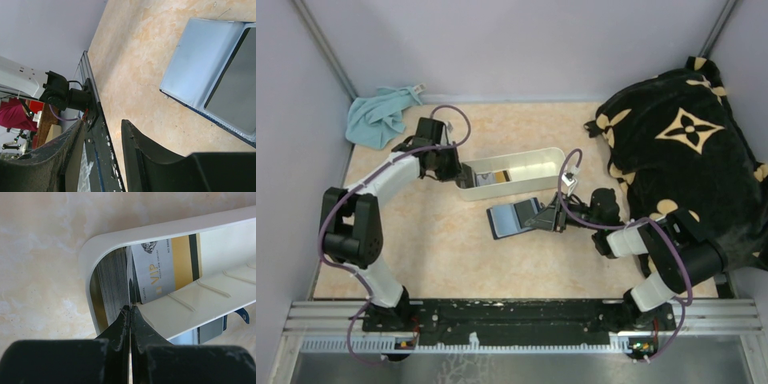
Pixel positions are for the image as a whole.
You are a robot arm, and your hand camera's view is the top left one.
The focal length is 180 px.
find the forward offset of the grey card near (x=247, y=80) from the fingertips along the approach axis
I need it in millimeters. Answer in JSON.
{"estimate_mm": 28}

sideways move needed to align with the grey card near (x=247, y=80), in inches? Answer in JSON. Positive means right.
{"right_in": 5.0}

